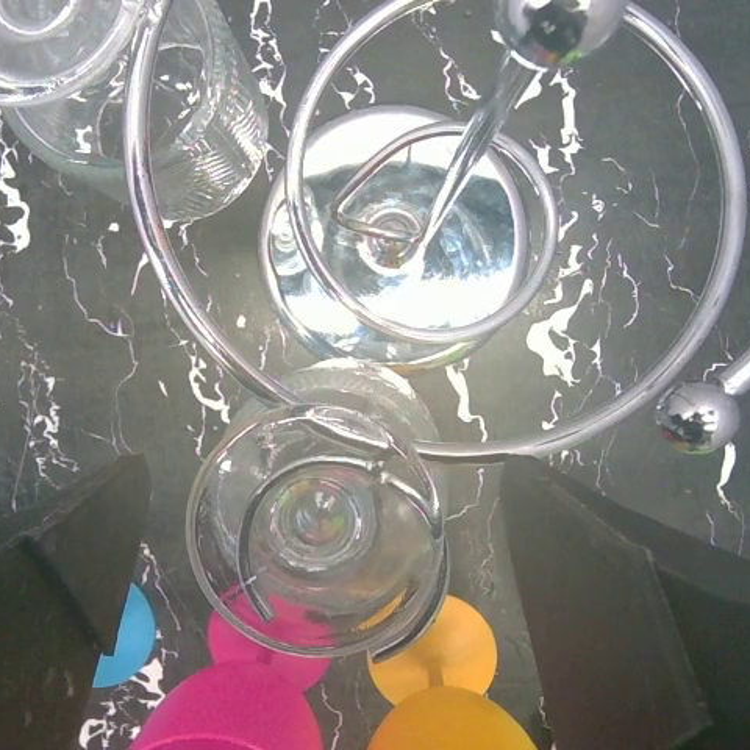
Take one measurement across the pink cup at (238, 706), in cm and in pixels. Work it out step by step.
Actual span ≈ 6.0 cm
Edges: (158, 706), (310, 706)
Span in pixels = 310 - 158 = 152 px
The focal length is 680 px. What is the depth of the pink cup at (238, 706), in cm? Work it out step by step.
Depth = focal length · actual span / span in pixels = 680 · 6.0 / 152 = 26.8 cm
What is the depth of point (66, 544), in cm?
10.3
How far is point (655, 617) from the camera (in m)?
0.079
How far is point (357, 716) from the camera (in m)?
0.398
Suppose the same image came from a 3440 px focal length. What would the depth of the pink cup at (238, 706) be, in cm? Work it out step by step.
Depth = focal length · actual span / span in pixels = 3440 · 6.0 / 152 = 135.8 cm
